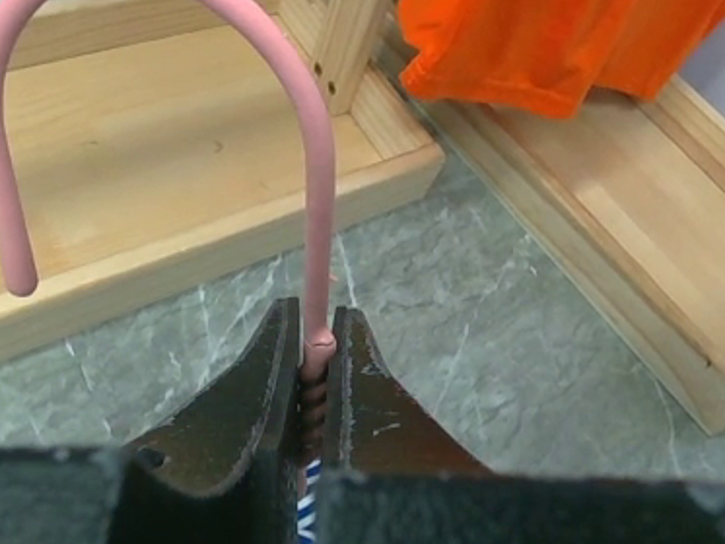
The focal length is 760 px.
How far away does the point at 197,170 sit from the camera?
0.559m

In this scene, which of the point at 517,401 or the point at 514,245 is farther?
the point at 514,245

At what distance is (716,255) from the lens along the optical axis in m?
0.668

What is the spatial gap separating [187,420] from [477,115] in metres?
0.556

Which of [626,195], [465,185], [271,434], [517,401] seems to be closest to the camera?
[271,434]

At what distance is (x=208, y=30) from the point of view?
2.091ft

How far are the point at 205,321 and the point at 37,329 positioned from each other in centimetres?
10.5

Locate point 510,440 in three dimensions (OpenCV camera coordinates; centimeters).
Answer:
(10.0, 11.4, 52.3)

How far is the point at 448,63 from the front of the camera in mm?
443

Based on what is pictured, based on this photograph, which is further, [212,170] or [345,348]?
[212,170]

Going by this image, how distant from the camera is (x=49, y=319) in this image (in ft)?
1.460

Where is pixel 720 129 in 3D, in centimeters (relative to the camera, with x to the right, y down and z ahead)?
(33.1, -13.2, 69.6)

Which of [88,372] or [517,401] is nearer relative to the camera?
[88,372]

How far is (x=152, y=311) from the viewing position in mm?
498

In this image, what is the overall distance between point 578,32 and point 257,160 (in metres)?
0.252

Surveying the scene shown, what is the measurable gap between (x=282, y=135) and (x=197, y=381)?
21.7cm

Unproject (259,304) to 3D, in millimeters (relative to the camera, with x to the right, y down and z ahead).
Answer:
(-70, 22, 523)

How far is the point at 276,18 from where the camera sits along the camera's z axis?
667 mm

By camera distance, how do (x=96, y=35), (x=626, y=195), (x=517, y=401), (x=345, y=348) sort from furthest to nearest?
(x=626, y=195)
(x=96, y=35)
(x=517, y=401)
(x=345, y=348)

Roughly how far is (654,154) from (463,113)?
216 mm

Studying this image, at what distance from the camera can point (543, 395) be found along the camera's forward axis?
0.549 metres

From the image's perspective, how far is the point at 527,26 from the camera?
45.2 cm

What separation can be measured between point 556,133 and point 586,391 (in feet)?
0.824
